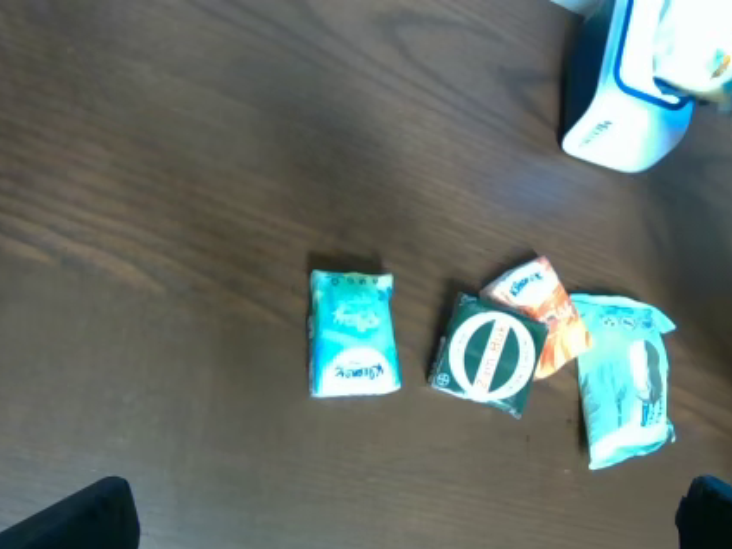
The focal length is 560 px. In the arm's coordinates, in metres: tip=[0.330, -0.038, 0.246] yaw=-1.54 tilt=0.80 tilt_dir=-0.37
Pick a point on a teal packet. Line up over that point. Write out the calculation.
Teal packet: pixel (354, 354)
Spot straight below the gripper: (239, 477)
Gap right in the picture ≈ 0.056 m
Gap up in the picture ≈ 0.070 m
Picture right, in the arm's axes = (cos(yaw), sin(yaw)) = (cos(-1.54), sin(-1.54)) = (0.031, -1.000)
Picture up, in the arm's axes = (-sin(yaw), cos(yaw)) = (1.000, 0.031)
Move = gap right * picture right + gap up * picture up = 0.056 * (0.031, -1.000) + 0.070 * (1.000, 0.031) = (0.072, -0.054) m
Target = tip + move = (0.330, -0.038) + (0.072, -0.054) = (0.402, -0.092) m
Length of the move = sqrt(0.072^2 + (-0.054)^2) = 0.090 m
Lined up already (within 0.02 m)? 0.090 >= 0.02, so no
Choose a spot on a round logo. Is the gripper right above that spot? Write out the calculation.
Round logo: pixel (477, 385)
Spot straight below the gripper: (239, 477)
Gap right in the picture ≈ 0.138 m
Gap up in the picture ≈ 0.057 m
Picture right, in the arm's axes = (cos(yaw), sin(yaw)) = (cos(-1.54), sin(-1.54)) = (0.031, -1.000)
Picture up, in the arm's axes = (-sin(yaw), cos(yaw)) = (1.000, 0.031)
Move = gap right * picture right + gap up * picture up = 0.138 * (0.031, -1.000) + 0.057 * (1.000, 0.031) = (0.061, -0.136) m
Target = tip + move = (0.330, -0.038) + (0.061, -0.136) = (0.391, -0.174) m
Length of the move = sqrt(0.061^2 + (-0.136)^2) = 0.149 m
Lined up (within 0.02 m)? 0.149 >= 0.02, so no
